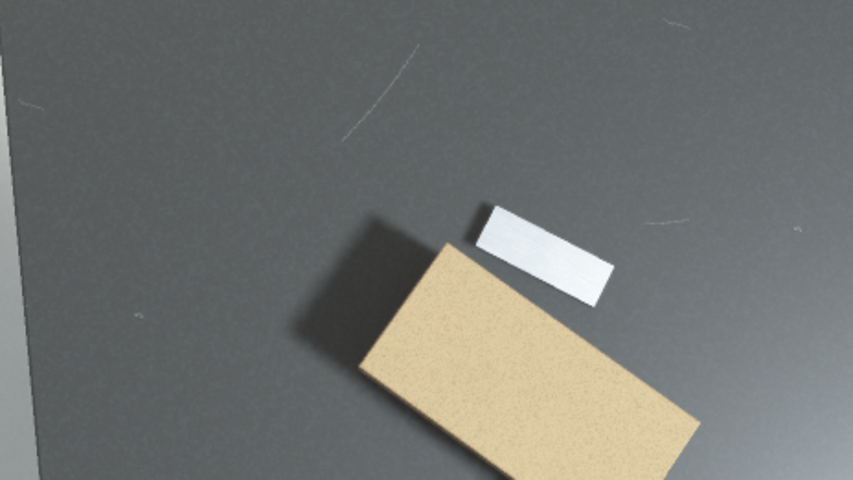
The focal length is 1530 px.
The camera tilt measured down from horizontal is 83 degrees.
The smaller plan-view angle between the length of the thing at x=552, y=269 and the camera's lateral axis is 27 degrees.
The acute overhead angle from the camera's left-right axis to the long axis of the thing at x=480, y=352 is 35 degrees.
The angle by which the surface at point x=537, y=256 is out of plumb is 90 degrees.
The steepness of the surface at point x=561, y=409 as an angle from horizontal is 0 degrees.
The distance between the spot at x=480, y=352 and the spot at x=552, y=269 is 3 inches.
